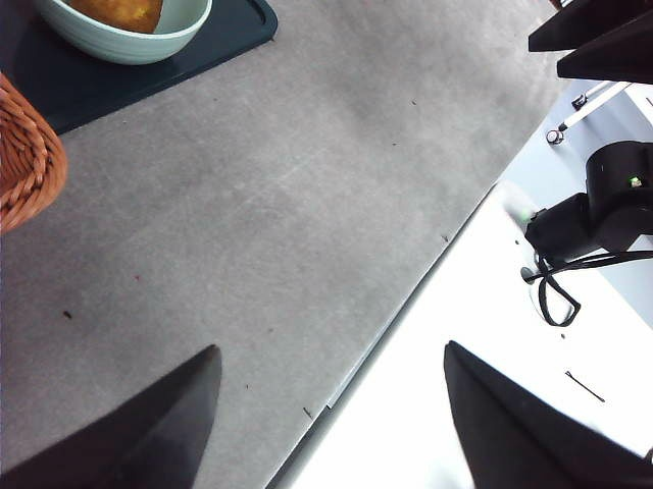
> Turned upside down, would this picture show the brown oval fruit near (x=137, y=15) on the gripper's right?
yes
> If you covered the left half of this photo with your hand, would most of the brown oval fruit near (x=137, y=15) still be visible?
no
